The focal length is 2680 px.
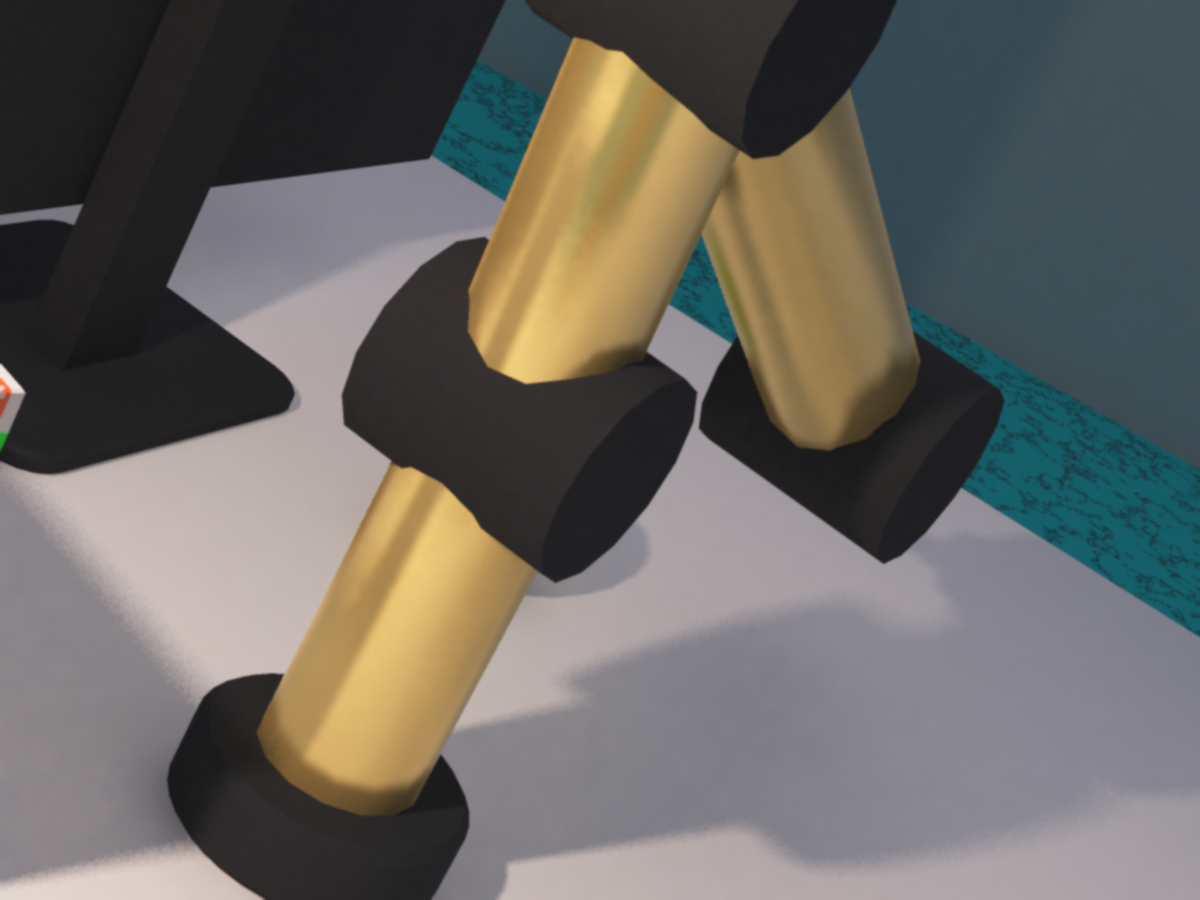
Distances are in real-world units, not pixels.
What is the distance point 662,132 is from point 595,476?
0.124m

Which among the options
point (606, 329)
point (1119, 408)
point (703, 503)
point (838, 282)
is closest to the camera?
point (606, 329)

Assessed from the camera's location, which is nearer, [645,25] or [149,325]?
[645,25]

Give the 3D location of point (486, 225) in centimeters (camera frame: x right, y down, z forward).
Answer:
(-7.1, -14.1, 168.7)

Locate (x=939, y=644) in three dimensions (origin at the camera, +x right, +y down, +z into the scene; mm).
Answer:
(183, 105, 1446)

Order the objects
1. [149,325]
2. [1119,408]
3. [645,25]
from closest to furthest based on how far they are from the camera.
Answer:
[645,25] < [149,325] < [1119,408]

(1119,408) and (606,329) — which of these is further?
(1119,408)

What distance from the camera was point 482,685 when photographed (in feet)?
3.860

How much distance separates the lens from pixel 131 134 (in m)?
1.190

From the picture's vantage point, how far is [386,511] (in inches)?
37.05

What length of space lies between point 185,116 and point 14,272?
159 millimetres

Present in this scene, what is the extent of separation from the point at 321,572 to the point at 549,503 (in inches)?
12.78

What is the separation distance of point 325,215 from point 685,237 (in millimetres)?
721

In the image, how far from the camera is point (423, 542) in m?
0.932

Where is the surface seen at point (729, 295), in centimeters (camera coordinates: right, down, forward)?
(4.8, -5.7, 98.6)

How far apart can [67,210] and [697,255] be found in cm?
265.0

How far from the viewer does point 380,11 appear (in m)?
1.336

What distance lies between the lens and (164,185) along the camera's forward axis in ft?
3.956

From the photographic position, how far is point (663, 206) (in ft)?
2.845

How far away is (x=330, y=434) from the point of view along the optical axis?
4.343 feet

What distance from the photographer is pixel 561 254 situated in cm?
87.8

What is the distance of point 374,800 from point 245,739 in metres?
0.053
